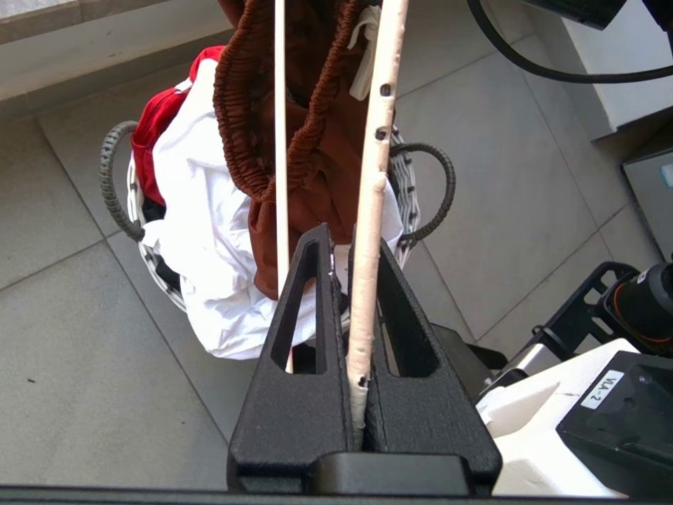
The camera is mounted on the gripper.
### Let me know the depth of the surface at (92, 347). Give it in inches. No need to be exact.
29 in

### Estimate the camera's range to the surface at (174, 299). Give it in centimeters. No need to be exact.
49 cm

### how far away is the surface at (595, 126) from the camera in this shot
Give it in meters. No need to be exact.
1.43 m

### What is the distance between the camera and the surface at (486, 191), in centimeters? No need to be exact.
122 cm

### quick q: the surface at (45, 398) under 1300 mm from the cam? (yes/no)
Yes

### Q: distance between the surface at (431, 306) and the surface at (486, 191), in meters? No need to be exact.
0.36 m

